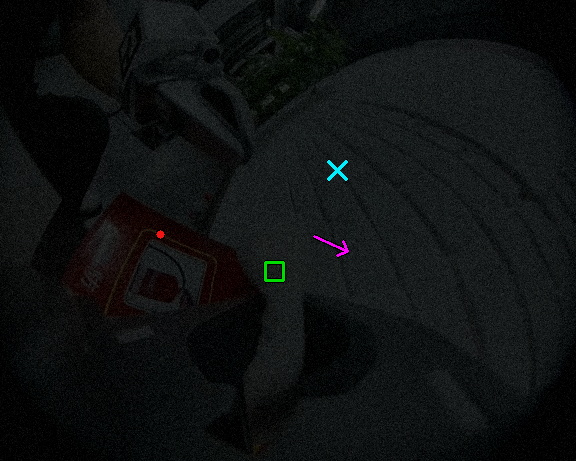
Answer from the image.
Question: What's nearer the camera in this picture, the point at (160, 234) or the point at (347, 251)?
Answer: The nearer to the camera, of the point at (160, 234) and the point at (347, 251), is the point at (160, 234).

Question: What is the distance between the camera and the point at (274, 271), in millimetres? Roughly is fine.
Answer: The camera is separated from the point at (274, 271) by 93 mm.

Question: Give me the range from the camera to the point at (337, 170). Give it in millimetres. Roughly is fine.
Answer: The scene depth at the point at (337, 170) is 278 mm.

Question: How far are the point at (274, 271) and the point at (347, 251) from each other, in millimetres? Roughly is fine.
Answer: The distance of the point at (274, 271) from the point at (347, 251) is about 127 mm.

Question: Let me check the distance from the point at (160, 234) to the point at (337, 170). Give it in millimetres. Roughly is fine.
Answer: The Euclidean distance from the point at (160, 234) to the point at (337, 170) measures 321 mm.

